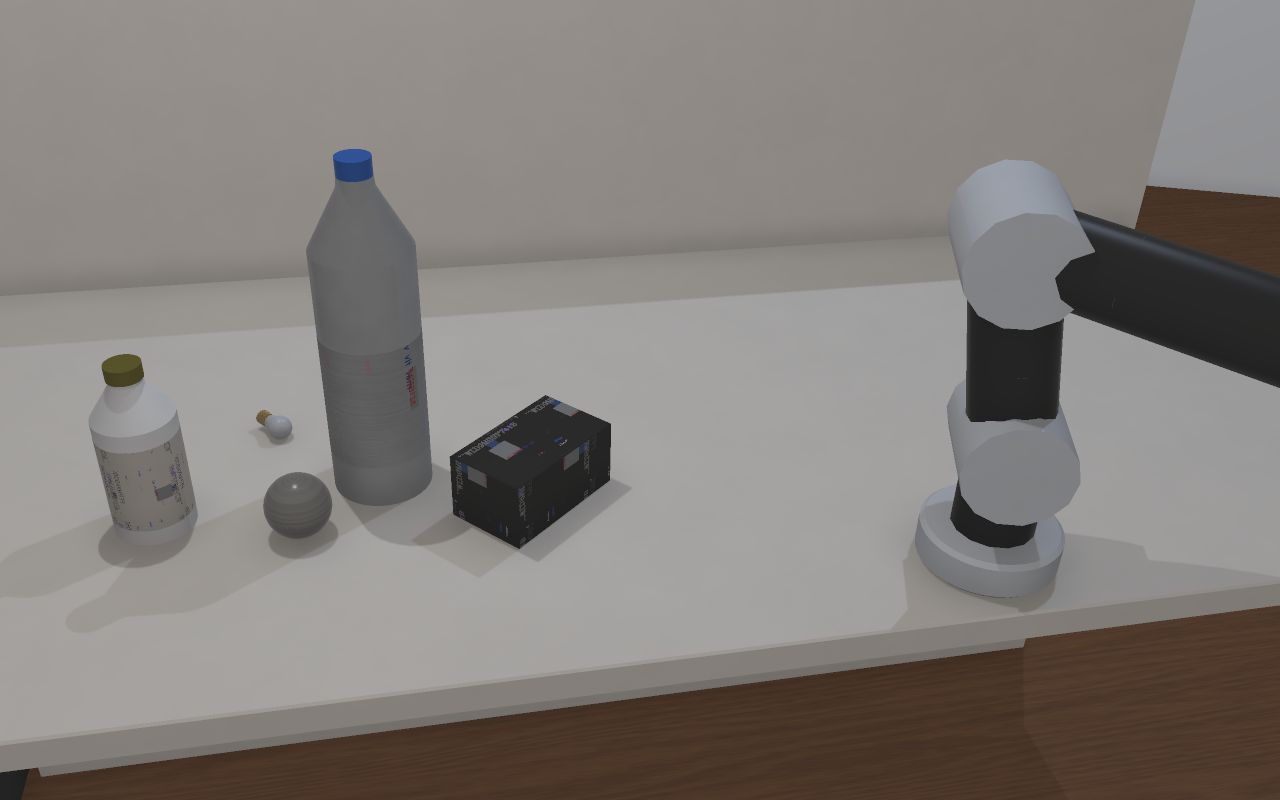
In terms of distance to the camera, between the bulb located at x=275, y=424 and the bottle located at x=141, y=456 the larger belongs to the bulb.
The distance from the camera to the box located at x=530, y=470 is 1046 mm.
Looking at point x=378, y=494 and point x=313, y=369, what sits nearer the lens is point x=378, y=494.
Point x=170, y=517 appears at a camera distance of 1043 mm.
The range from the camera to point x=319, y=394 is 1255 mm.
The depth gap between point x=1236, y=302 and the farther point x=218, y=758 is 1019 mm.
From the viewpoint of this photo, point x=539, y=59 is 1391 mm away.
